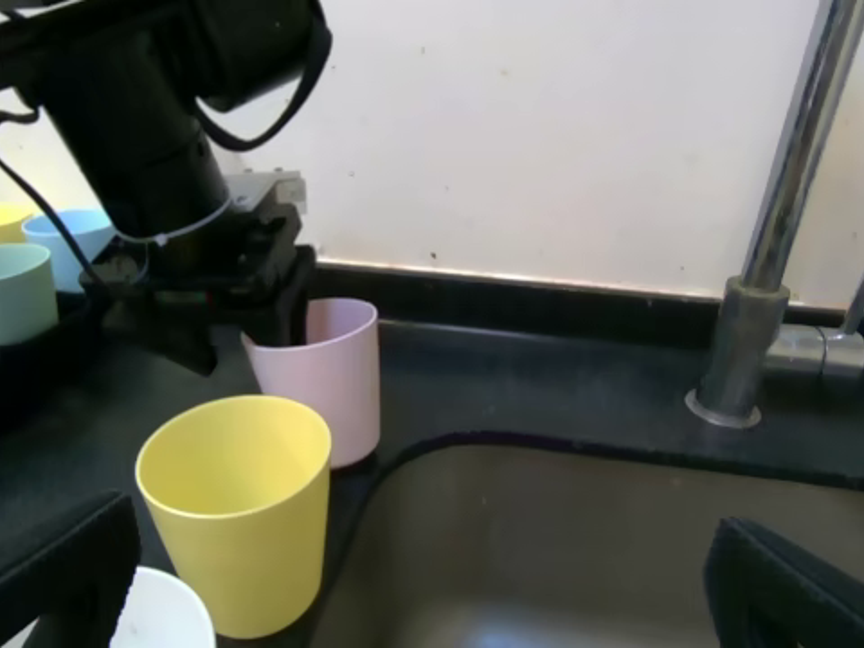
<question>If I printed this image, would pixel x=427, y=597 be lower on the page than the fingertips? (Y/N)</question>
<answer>Y</answer>
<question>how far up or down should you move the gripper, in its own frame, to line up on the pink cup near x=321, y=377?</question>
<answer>down by 9.3 cm</answer>
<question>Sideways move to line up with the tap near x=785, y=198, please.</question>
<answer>right by 21.0 cm</answer>
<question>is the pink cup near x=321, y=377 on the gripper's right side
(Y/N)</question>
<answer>N</answer>
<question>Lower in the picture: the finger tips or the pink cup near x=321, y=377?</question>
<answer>the finger tips</answer>
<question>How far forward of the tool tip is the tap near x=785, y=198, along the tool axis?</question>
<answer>27.4 cm</answer>
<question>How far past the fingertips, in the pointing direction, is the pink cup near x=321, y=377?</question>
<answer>18.5 cm</answer>
